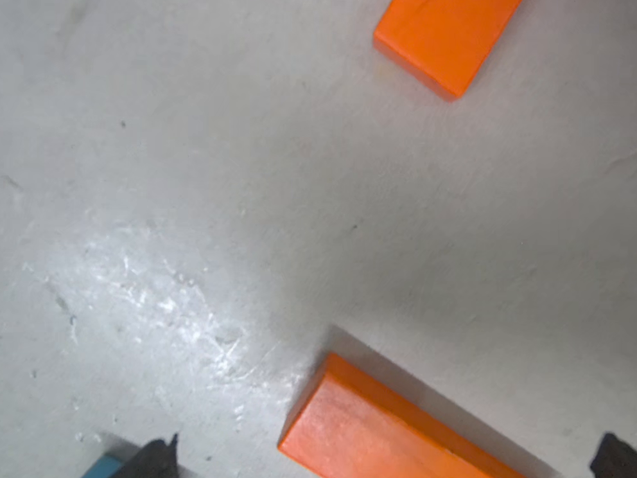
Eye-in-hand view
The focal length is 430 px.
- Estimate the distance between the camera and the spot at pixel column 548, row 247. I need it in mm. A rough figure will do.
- 129 mm
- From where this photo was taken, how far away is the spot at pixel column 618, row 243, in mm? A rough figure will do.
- 126 mm
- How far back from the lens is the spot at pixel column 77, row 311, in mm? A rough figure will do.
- 149 mm
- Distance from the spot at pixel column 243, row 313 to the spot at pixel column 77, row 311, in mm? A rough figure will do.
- 51 mm
